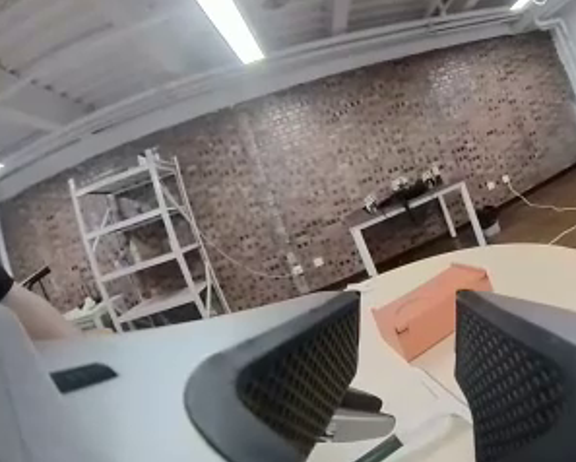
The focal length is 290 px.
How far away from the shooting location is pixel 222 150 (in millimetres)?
3376

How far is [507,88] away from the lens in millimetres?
2850

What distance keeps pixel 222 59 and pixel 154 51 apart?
0.838 metres

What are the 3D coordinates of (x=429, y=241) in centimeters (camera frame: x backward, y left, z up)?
(-324.9, -161.5, -19.4)

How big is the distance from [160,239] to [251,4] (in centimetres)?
259.4

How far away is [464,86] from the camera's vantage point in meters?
2.927

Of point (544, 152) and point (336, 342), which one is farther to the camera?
point (544, 152)

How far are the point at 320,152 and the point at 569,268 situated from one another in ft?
9.704

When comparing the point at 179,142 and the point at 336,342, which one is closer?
the point at 336,342

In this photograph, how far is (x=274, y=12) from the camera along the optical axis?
2.395 meters

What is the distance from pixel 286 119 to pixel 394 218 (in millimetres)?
1685

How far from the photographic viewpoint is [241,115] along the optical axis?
3.304 metres

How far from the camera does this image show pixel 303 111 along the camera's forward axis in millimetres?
3215

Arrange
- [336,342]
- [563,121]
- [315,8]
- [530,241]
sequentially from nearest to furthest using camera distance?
[336,342]
[530,241]
[315,8]
[563,121]

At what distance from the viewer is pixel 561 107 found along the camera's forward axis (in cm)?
275.7

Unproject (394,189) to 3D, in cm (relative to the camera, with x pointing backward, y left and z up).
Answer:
(-286.7, -106.4, 39.6)

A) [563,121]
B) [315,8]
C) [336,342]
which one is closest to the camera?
[336,342]

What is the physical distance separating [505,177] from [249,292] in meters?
3.438

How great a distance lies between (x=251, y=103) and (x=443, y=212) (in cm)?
259.3

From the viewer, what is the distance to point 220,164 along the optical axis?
3.399 m

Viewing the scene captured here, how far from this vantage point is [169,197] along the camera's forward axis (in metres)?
3.116

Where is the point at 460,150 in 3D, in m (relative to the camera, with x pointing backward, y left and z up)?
(-3.058, -2.064, 0.914)

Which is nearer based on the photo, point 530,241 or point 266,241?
point 530,241
